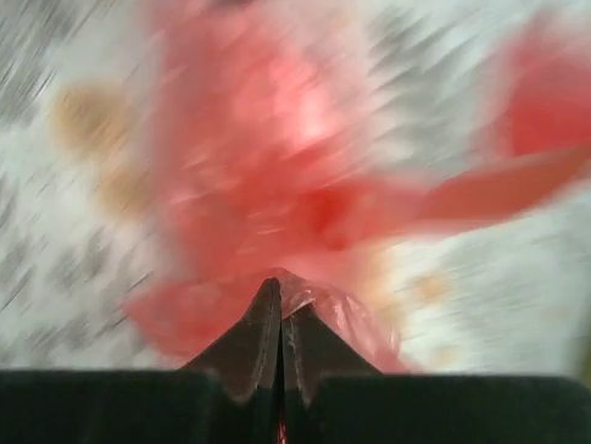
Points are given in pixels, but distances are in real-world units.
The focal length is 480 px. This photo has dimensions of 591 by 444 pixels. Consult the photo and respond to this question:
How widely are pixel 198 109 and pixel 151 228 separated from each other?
0.237ft

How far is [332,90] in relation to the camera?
0.299 m

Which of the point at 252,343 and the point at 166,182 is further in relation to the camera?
the point at 166,182

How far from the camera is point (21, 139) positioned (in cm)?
24.1

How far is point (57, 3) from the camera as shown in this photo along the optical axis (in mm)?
250

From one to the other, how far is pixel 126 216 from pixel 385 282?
0.526 ft

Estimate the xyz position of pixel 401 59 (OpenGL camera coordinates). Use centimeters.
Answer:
(7.0, 10.7, -31.6)

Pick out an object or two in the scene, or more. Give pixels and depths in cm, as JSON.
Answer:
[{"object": "bag", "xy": [297, 173], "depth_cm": 28.8}]

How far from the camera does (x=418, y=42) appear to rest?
1.055ft

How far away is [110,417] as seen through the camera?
1.24 inches

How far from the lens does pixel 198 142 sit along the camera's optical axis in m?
0.270

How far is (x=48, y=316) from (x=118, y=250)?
48mm

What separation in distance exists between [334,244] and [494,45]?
0.189m

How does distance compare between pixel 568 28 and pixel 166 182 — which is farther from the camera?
pixel 568 28

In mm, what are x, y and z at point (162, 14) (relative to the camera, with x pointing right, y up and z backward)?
(-75, 117, -268)

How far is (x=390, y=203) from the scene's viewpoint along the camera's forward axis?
307 mm

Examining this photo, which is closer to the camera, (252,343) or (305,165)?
(252,343)

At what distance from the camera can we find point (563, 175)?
35.2cm
